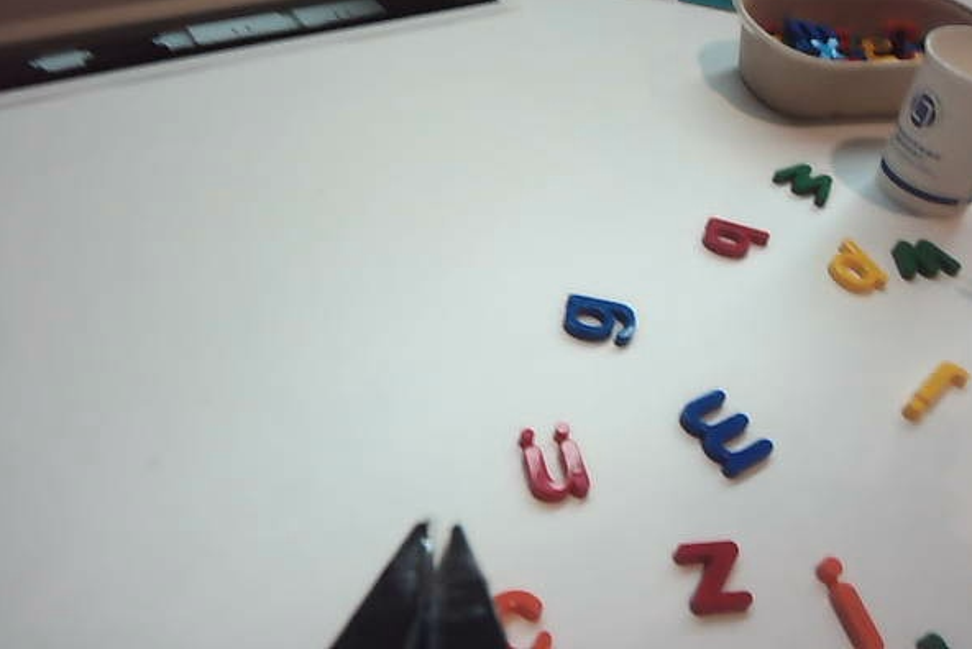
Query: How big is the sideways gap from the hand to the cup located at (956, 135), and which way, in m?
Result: right: 0.236 m
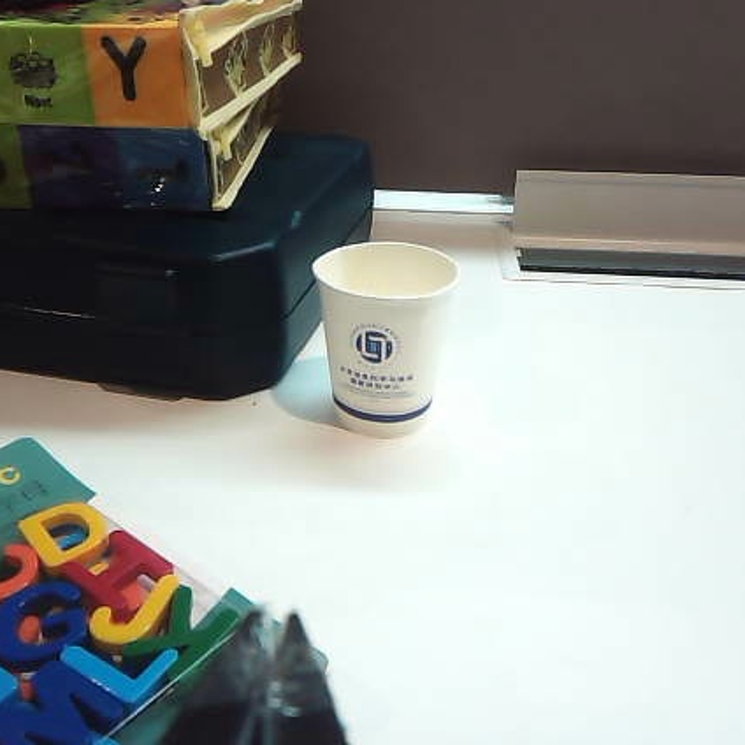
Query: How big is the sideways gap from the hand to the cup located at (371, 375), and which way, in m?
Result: right: 0.018 m
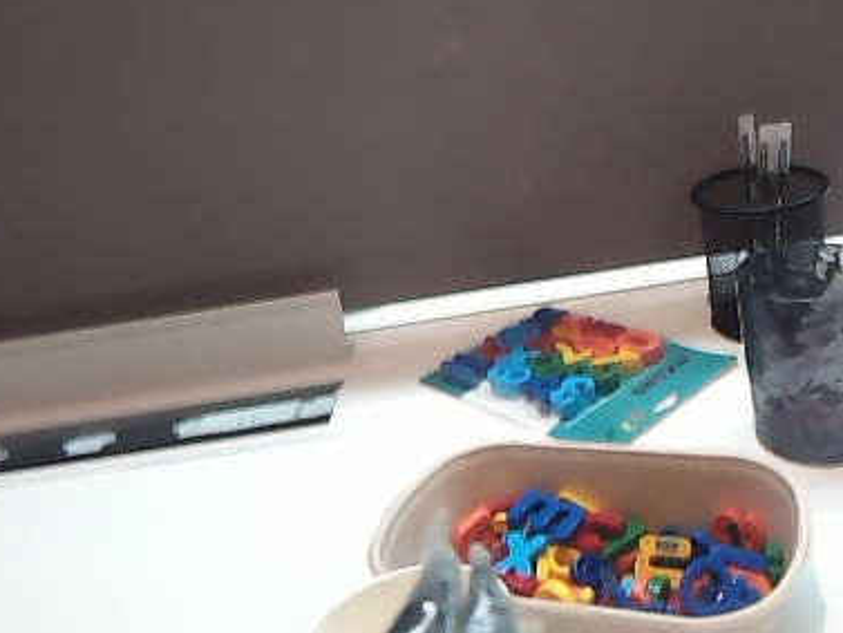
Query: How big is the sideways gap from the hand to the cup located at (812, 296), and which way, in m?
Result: right: 0.133 m
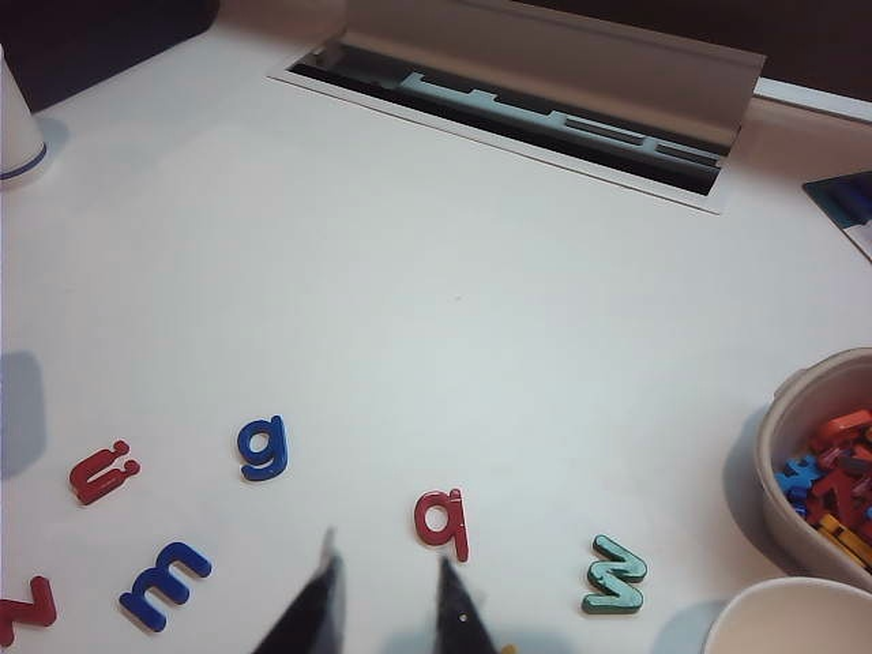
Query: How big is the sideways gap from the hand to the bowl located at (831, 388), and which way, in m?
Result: right: 0.181 m
